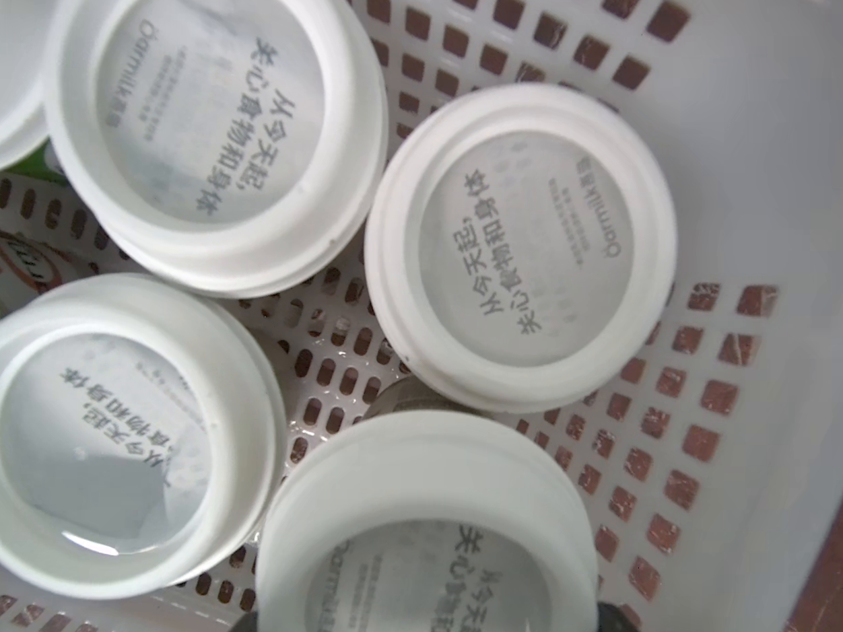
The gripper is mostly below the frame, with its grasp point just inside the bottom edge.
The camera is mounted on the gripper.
Question: up or down, end-effector frame, gripper line to the pale perforated basket near (776,181), how far
Roughly is fine. Don't use digits.
Answer: up: eight centimetres

Question: Robot, how far forward along the tool axis is the pale perforated basket near (776,181) from your fingertips? Roughly is fine. Don't use digits.
Answer: four centimetres

Question: Is the pale perforated basket near (776,181) rightward of where the gripper currently is? Return a boolean.
Answer: true

